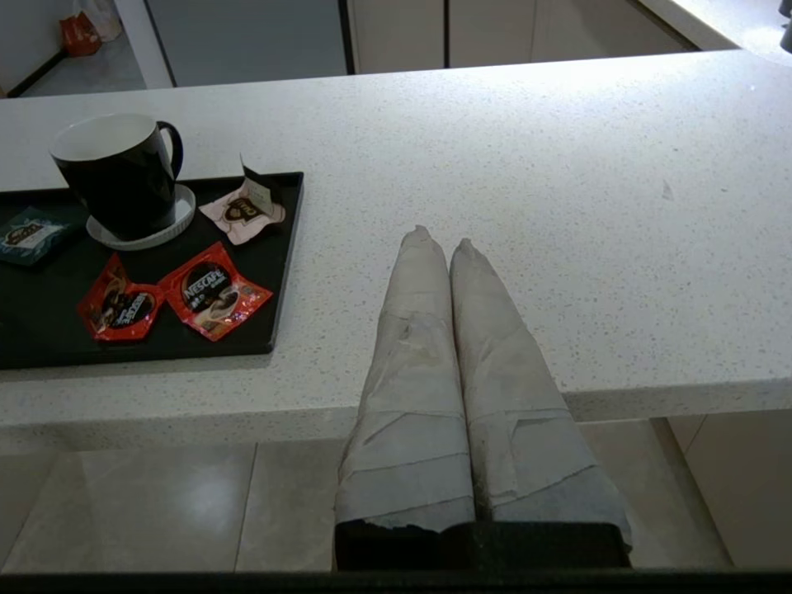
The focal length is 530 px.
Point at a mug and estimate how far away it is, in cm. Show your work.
Position in the image: (119, 170)
Opposite edges: (101, 116), (158, 230)
Size in the image = √((158 − 101)² + (230 − 116)²) = 127 px
Real size ≈ 10.4 cm
Depth = focal length × real size / size in the image = 530 × 10.4 / 127 = 43.4 cm
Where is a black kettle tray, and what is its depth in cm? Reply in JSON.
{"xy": [38, 337], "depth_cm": 40.1}
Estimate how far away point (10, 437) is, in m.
0.358
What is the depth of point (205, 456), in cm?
125.2
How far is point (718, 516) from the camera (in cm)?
104.3
